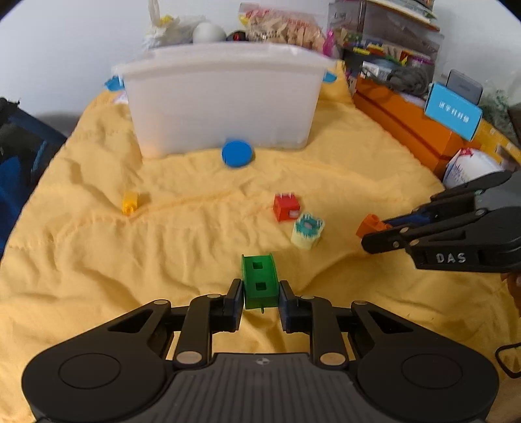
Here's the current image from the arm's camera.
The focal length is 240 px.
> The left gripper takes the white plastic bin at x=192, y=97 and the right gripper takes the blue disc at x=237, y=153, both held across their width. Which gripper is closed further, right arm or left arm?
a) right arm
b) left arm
a) right arm
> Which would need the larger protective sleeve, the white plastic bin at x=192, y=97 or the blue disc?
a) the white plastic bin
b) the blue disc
a) the white plastic bin
